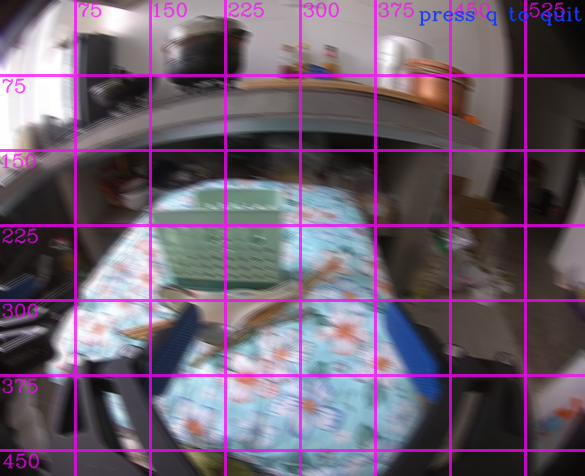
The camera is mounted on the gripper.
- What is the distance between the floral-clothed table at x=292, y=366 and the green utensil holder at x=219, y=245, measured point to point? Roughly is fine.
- 180 millimetres
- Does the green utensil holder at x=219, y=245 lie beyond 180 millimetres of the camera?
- Yep
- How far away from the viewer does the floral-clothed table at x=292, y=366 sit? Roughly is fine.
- 240 millimetres
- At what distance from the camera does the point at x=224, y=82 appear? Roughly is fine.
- 640 millimetres
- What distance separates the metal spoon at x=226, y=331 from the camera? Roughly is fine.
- 259 millimetres
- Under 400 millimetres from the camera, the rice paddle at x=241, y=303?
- Yep
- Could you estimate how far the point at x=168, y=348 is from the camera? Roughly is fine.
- 74 millimetres
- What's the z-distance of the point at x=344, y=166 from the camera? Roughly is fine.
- 886 millimetres
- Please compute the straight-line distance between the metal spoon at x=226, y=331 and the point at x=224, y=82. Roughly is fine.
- 804 millimetres
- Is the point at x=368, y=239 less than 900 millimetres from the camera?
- Yep
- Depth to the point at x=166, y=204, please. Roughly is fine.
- 559 millimetres
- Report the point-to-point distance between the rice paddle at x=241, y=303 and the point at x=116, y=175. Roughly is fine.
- 1090 millimetres
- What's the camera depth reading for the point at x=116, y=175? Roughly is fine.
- 862 millimetres
